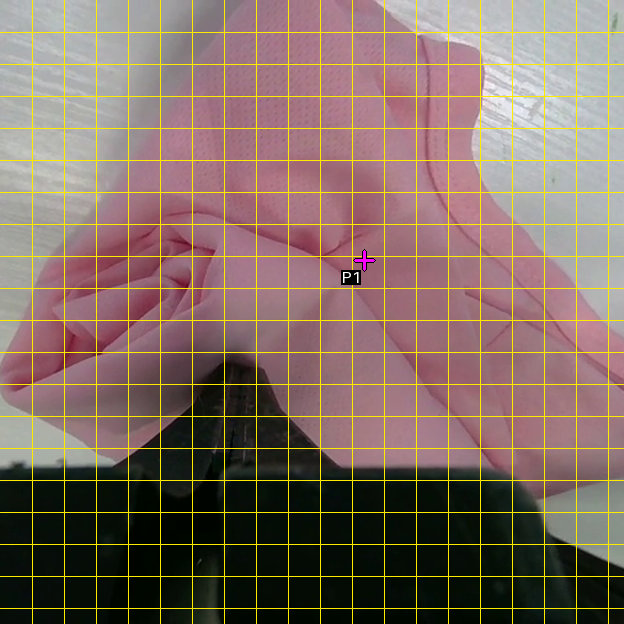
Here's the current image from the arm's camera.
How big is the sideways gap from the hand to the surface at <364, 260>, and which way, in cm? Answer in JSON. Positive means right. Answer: {"right_cm": 3.7}
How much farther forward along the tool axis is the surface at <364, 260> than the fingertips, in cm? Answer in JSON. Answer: {"answer_cm": 3.0}
